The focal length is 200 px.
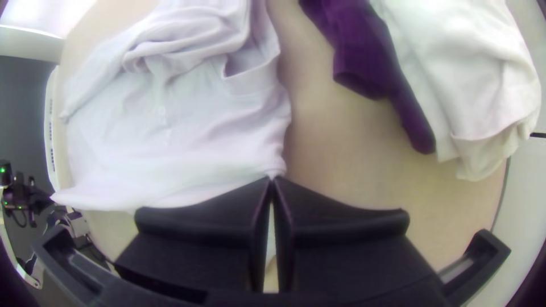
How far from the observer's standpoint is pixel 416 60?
92 mm

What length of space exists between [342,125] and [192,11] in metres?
0.187

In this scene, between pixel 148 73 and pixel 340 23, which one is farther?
pixel 148 73

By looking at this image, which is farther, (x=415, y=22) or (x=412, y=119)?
(x=412, y=119)

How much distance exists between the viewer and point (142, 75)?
20.6cm

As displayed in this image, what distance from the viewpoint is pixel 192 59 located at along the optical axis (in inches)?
6.85

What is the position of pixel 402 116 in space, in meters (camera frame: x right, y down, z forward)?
(0.106, -0.012, 0.136)

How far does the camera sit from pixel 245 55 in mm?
178

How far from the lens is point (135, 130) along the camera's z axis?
22.3 cm

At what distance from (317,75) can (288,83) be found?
0.029 metres

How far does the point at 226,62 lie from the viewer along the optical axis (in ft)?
0.587

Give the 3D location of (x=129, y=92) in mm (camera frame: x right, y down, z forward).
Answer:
(-203, -53, 217)

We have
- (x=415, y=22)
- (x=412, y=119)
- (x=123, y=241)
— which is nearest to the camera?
(x=415, y=22)

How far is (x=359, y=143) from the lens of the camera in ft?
0.560

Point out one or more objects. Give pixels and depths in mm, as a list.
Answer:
- t-shirt (170,125): 207 mm

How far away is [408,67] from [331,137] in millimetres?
97

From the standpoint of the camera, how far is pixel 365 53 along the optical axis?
0.122 m

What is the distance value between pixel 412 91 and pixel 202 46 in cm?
17.9
